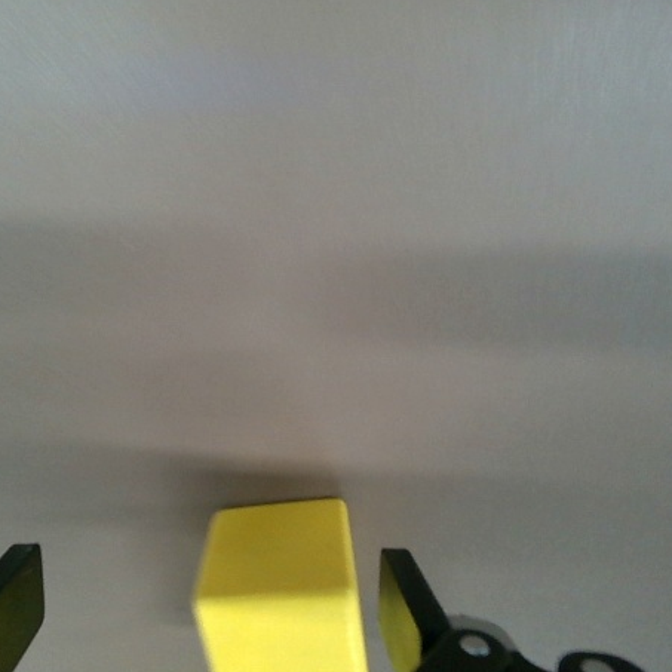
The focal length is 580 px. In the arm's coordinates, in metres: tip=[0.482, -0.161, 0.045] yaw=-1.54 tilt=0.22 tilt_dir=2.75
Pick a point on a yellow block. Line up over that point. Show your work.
Yellow block: pixel (282, 601)
Spot straight below the gripper: (236, 471)
Gap right in the image ~ 0.019 m
Gap up in the image ~ -0.016 m
Image right, in the arm's axes = (cos(yaw), sin(yaw)) = (cos(-1.54), sin(-1.54)) = (0.031, -1.000)
Image up, in the arm's axes = (-sin(yaw), cos(yaw)) = (1.000, 0.031)
Move = gap right * image right + gap up * image up = 0.019 * (0.031, -1.000) + (-0.016) * (1.000, 0.031) = (-0.015, -0.019) m
Goal = tip + move = (0.482, -0.161) + (-0.015, -0.019) = (0.467, -0.180) m
Distance to move = sqrt((-0.015)**2 + (-0.019)**2) = 0.024 m
Already lined up (within 0.02 m)? 0.024 >= 0.02, so no
